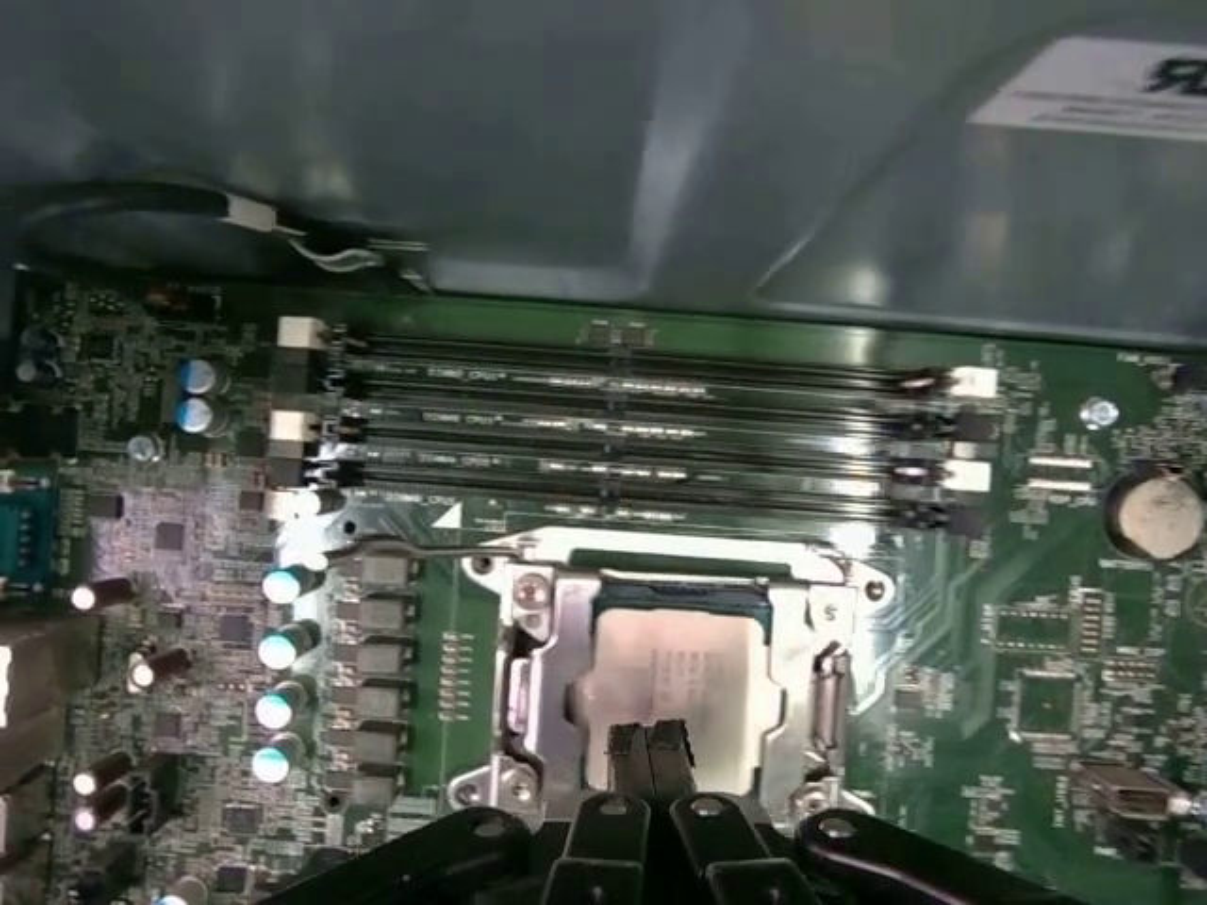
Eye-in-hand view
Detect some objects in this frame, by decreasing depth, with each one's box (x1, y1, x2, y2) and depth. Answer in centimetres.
1. silver metal screw: [1079, 398, 1120, 430], 18.2 cm
2. metal CPU socket bracket: [447, 526, 894, 826], 17.4 cm
3. silver metal screw: [513, 573, 551, 611], 17.4 cm
4. cylindrical capacitor: [70, 577, 136, 613], 17.4 cm
5. cylindrical capacitor: [13, 356, 62, 387], 17.3 cm
6. cylindrical capacitor: [72, 750, 134, 798], 17.3 cm
7. cylindrical capacitor: [294, 488, 347, 517], 17.2 cm
8. cylindrical capacitor: [255, 679, 311, 732], 17.1 cm
9. cylindrical capacitor: [262, 564, 324, 605], 17.1 cm
10. cylindrical capacitor: [256, 620, 321, 669], 17.1 cm
11. cylindrical capacitor: [251, 732, 306, 784], 17.1 cm
12. cylindrical capacitor: [175, 398, 230, 437], 17.0 cm
13. cylindrical capacitor: [177, 358, 230, 396], 17.0 cm
14. cylindrical capacitor: [72, 782, 130, 833], 17.0 cm
15. cylindrical capacitor: [128, 647, 192, 690], 16.7 cm
16. silver metal screw: [818, 816, 856, 839], 10.3 cm

